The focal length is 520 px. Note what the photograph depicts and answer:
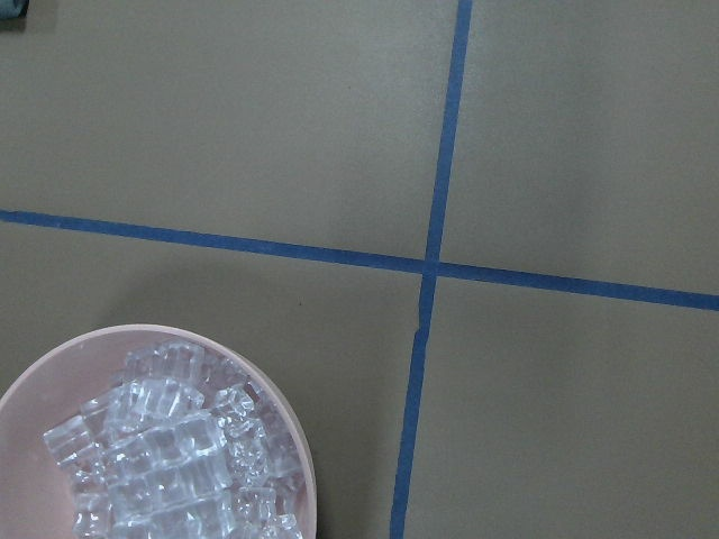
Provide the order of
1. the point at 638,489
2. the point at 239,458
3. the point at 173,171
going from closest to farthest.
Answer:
the point at 239,458 < the point at 638,489 < the point at 173,171

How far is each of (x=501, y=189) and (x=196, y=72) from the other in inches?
9.85

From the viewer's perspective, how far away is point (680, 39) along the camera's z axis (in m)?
0.362

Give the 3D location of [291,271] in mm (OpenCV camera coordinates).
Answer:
(-51, 2, 381)

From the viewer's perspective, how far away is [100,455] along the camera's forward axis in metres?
0.338

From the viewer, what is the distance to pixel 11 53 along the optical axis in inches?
16.78

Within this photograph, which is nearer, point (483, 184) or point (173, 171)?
point (483, 184)

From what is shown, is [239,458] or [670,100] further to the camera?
[670,100]

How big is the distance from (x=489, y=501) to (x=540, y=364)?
99 mm

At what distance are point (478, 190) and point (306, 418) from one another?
203 mm

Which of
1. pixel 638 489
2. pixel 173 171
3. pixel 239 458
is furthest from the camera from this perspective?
pixel 173 171

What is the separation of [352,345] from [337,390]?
0.033 meters

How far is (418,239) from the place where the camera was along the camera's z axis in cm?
37.2

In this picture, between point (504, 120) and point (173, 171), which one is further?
point (173, 171)

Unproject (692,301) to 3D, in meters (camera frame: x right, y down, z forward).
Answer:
(0.221, 0.022, 0.346)

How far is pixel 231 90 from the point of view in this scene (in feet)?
1.310

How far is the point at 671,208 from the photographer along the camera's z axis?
0.353m

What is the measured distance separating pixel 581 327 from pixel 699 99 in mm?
178

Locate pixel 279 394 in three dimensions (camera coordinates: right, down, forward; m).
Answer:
(-0.045, 0.070, 0.288)

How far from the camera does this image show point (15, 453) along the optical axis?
31.5cm

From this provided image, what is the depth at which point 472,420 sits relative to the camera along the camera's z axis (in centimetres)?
35.6

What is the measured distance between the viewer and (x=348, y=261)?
37.7cm

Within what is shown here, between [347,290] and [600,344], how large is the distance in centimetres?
17.7
